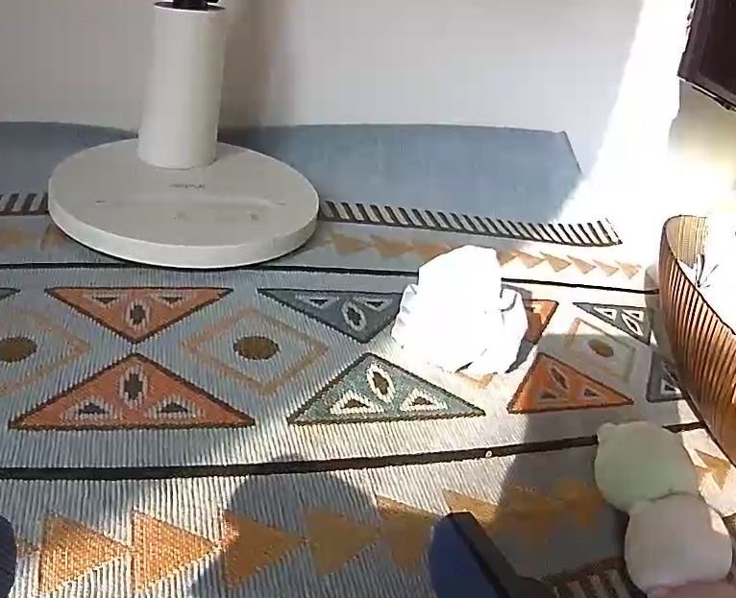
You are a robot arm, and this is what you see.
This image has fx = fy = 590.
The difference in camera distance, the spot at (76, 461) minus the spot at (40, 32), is -16.1 cm.
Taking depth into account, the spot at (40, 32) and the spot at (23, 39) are 1.4 cm apart.
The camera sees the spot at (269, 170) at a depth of 36.6 cm.
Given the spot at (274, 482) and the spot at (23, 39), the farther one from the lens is the spot at (23, 39).
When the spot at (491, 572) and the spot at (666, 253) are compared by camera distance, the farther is the spot at (666, 253).
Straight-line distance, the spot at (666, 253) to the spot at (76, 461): 28.5 cm.
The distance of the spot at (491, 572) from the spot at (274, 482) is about 10.8 cm.
